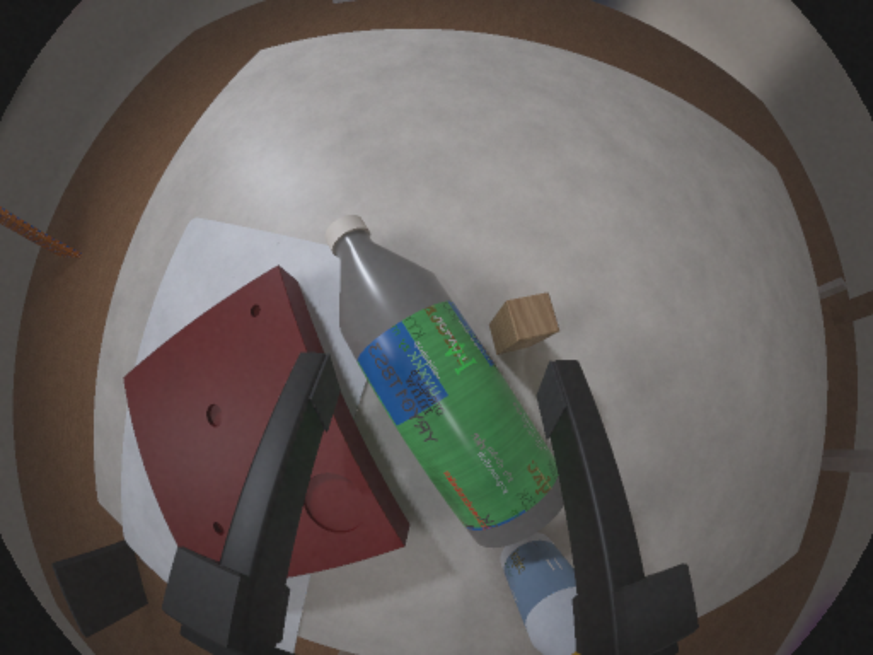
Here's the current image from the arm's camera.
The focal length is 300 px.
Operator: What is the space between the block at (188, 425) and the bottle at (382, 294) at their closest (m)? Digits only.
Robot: 0.026
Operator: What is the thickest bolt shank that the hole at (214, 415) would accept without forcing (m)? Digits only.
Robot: 0.017
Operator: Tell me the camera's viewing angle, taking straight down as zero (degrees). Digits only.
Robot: 12
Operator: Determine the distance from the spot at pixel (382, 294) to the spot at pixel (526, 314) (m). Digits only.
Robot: 0.078
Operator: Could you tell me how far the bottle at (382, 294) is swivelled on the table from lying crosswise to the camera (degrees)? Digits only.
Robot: 58
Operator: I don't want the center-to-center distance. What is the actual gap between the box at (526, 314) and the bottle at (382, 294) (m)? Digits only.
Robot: 0.013
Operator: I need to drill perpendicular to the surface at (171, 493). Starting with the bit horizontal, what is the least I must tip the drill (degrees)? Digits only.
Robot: 90
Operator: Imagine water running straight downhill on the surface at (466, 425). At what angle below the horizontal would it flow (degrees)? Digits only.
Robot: 0
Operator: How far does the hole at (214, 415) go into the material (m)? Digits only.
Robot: 0.005
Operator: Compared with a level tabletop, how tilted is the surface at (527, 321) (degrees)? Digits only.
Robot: 0
